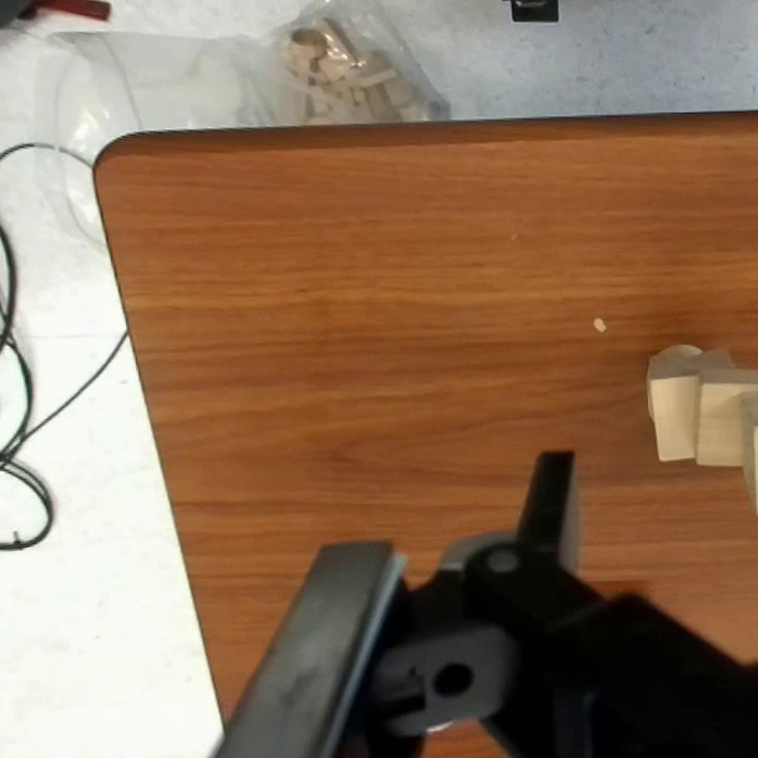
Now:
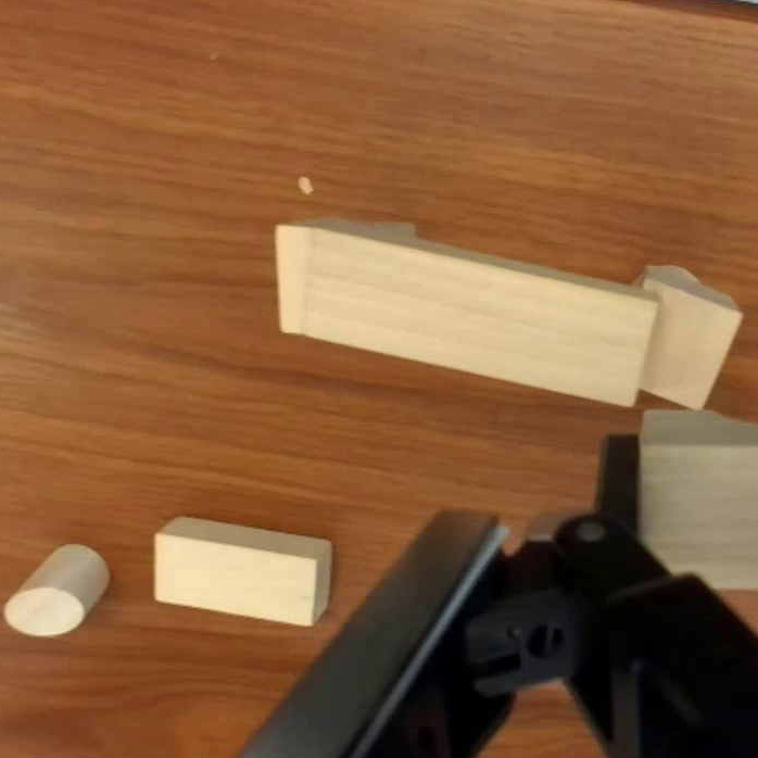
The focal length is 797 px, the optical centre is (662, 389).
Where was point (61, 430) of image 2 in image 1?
hidden
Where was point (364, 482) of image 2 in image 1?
[665, 555]
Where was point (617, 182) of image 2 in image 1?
out of view
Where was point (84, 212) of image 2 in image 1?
[416, 381]
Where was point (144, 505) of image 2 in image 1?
hidden
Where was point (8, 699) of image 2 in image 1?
out of view
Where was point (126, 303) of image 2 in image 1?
[456, 447]
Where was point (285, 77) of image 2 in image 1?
[576, 243]
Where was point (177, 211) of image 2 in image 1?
[493, 365]
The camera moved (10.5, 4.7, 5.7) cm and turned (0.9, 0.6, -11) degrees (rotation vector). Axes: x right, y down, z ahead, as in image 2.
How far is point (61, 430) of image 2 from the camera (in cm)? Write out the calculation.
In image 1: hidden, so can't triangulate
Estimated depth ≈ 32.7 cm
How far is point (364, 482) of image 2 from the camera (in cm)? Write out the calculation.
In image 1: (665, 555)
Lens distortion: small
Corrected for the turn = (665, 555) rotated by (-0.9, -0.6, 11) degrees = (624, 565)
Disparity in x = 624 − 364 = 260 px
Pixels from centre = 624 − 662 = -38 px
Depth = (focal length × move right − pixels from centre × move ahead) ÷ disparity = (797 × 10.5 − (-38) × 5.7) ÷ 260 = (8368.5 − (-216.6)) ÷ 260 = 8585.1 ÷ 260 = 33.0 cm
